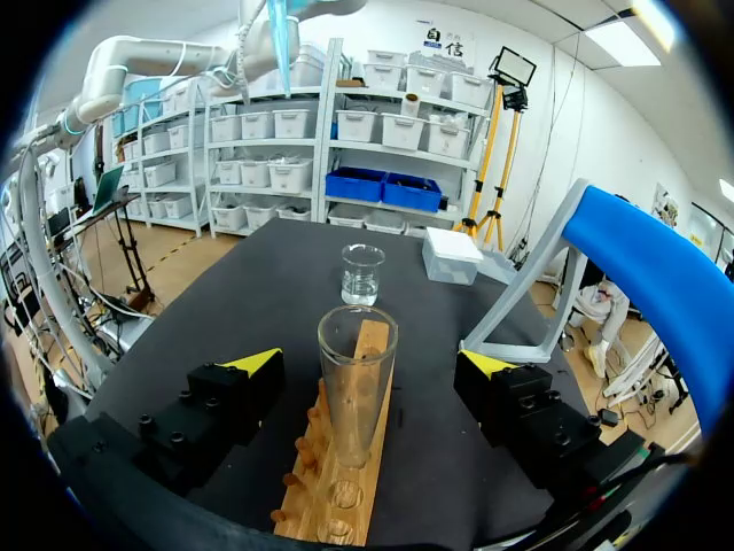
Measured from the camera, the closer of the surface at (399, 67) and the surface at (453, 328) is the surface at (453, 328).
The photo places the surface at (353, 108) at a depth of 69.8 in.
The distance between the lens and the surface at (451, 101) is 51.4 in.
